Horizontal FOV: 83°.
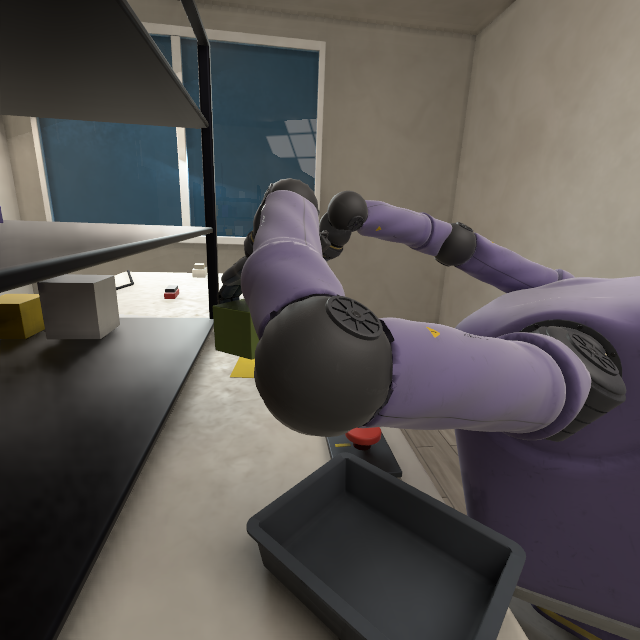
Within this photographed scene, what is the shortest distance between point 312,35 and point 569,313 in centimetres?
405.4

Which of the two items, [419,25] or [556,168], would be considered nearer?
[556,168]

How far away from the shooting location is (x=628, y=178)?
208.7cm

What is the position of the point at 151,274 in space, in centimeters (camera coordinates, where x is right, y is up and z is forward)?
(-111.5, 30.1, 240.7)

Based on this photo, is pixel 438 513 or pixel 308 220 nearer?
pixel 308 220

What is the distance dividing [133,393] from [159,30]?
3810mm

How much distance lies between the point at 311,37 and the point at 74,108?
3.306 metres

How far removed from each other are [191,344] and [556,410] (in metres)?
0.928

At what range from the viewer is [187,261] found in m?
3.858

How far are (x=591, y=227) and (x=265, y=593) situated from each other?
2782 mm

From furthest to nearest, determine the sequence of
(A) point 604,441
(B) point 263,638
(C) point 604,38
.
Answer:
(C) point 604,38, (A) point 604,441, (B) point 263,638

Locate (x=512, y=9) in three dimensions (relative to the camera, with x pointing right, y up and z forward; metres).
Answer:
(1.636, 2.638, 3.089)

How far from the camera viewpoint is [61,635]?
355 millimetres

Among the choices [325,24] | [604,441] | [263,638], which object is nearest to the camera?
[263,638]

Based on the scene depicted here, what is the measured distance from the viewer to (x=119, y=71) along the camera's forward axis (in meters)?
0.703

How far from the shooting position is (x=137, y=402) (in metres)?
0.717

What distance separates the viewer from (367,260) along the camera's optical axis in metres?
4.111

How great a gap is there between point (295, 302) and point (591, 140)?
2950mm

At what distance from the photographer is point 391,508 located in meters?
0.495

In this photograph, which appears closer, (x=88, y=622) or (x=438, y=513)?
(x=88, y=622)

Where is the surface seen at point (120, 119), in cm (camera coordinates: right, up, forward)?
(-59.0, 59.3, 107.5)

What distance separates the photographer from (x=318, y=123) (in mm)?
3589

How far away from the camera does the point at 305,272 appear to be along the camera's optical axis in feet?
0.852
